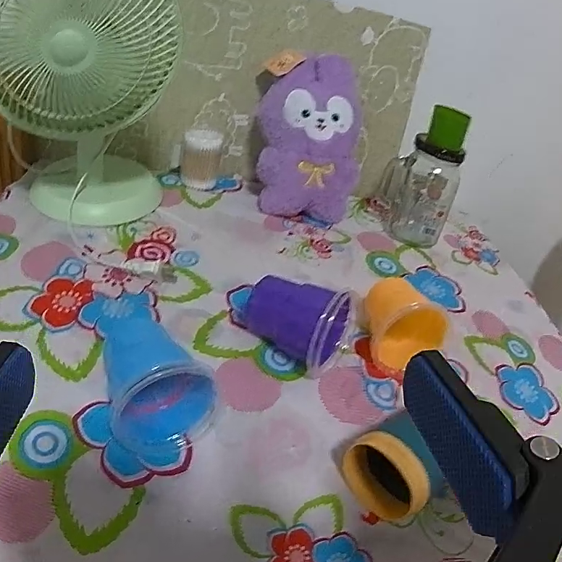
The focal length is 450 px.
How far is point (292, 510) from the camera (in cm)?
24.4
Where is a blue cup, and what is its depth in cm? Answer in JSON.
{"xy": [140, 378], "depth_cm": 25.3}
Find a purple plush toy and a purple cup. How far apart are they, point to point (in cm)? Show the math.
Purple plush toy: at (310, 113), depth ≈ 54.5 cm
Purple cup: at (305, 319), depth ≈ 33.0 cm
Gap across the image ≈ 21.6 cm
Depth gap = 54.5 − 33.0 = 21.5 cm
Straight-line distance = √(gap across the image² + depth gap²) = √(21.6² + 21.5²) = 30.5 cm
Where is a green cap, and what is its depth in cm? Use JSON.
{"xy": [447, 127], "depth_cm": 49.5}
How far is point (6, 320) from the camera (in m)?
0.357
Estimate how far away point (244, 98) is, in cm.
61.3
